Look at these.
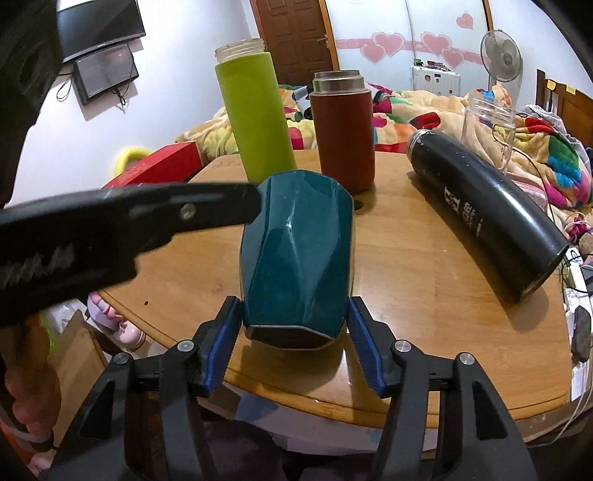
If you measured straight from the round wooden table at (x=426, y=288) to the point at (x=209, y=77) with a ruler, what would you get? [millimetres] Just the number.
2253

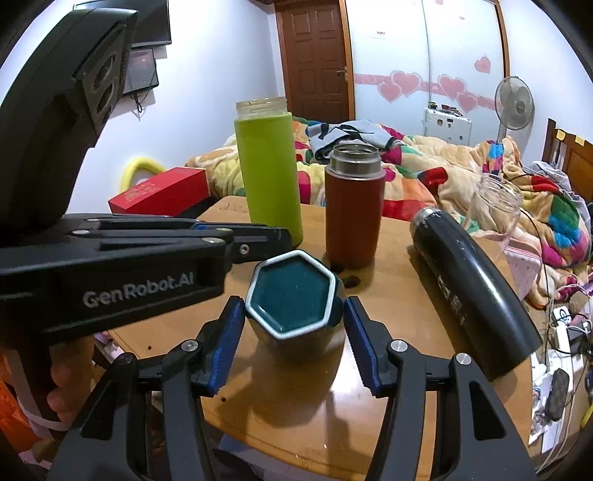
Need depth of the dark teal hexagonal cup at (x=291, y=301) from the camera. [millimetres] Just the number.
112

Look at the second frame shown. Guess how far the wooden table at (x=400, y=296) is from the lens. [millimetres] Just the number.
218

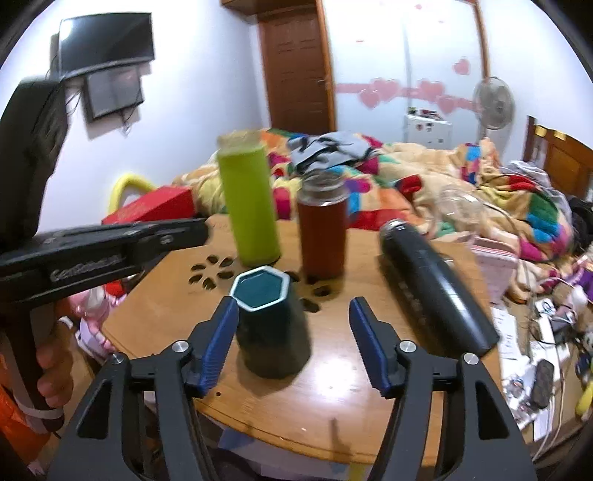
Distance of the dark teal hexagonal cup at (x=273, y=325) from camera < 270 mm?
yes

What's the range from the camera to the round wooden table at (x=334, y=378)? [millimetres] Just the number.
186

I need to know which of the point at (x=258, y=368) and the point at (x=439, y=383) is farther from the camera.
point at (x=258, y=368)

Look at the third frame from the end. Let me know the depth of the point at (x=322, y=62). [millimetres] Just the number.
2049

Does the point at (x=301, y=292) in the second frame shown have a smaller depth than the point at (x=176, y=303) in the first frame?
yes

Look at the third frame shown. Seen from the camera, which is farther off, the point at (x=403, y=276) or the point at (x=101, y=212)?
point at (x=101, y=212)

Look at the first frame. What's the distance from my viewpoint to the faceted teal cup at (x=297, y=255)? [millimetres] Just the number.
100

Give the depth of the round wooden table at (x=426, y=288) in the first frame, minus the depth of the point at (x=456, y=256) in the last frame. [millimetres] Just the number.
-159

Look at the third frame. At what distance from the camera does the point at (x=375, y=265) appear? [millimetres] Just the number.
309

